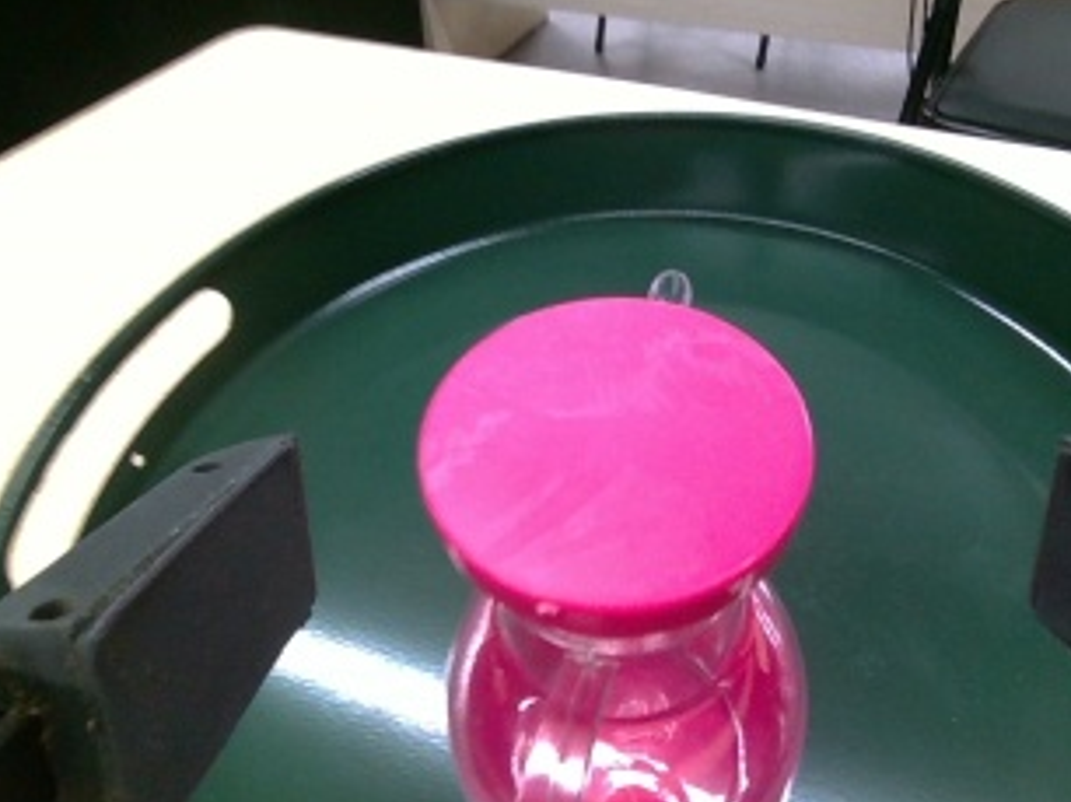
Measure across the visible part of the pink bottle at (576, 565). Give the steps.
True span ≈ 3.0 cm
Endpoints: (460, 565), (768, 565)
Span in pixels = 768 - 460 = 308 px
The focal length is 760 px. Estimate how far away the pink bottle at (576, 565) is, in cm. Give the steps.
Distance from the camera = focal length * true span / span in pixels = 760 * 3.0 / 308 = 7.4 cm
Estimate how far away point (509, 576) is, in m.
0.072
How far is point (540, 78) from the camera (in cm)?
41.7
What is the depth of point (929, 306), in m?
0.268
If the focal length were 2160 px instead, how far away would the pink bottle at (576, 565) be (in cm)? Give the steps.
Distance from the camera = focal length * true span / span in pixels = 2160 * 3.0 / 308 = 21.0 cm
